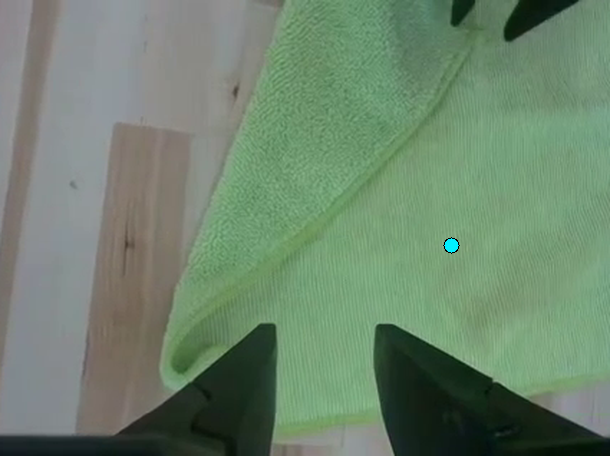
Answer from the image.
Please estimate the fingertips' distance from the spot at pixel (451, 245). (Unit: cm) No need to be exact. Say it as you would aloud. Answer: Seventeen centimetres
